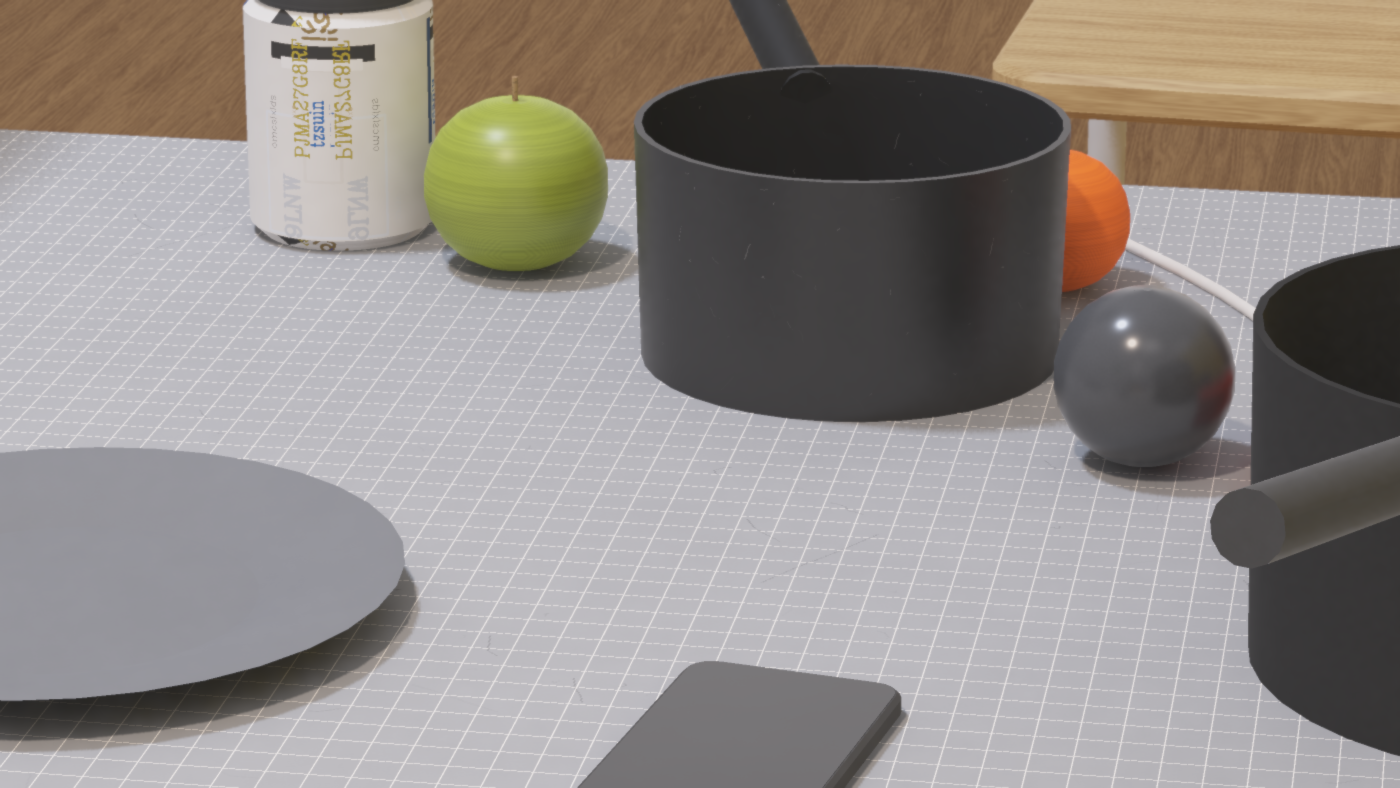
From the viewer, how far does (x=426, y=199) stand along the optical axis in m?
1.852

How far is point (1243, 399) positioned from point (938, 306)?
0.129 metres

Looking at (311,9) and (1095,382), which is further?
(311,9)

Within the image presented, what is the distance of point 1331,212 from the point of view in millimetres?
1945

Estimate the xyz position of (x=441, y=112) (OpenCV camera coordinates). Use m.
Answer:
(-0.262, -0.285, 4.513)

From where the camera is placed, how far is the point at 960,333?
66.26 inches

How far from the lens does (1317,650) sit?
1.406 metres

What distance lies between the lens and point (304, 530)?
60.81 inches

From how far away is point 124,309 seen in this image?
5.951ft

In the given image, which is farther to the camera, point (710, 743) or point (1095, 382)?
point (1095, 382)

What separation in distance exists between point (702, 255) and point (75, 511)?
0.266m

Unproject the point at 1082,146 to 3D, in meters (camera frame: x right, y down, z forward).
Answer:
(0.378, -0.244, 4.398)

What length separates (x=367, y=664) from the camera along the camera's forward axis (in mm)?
1460

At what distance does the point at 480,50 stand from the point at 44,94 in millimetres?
475

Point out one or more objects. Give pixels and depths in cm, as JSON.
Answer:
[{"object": "ball", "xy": [1144, 376], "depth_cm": 160.0}]

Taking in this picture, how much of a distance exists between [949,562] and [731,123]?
12.31 inches

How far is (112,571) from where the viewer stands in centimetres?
152.8

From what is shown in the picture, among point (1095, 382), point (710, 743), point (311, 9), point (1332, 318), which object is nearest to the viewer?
point (710, 743)
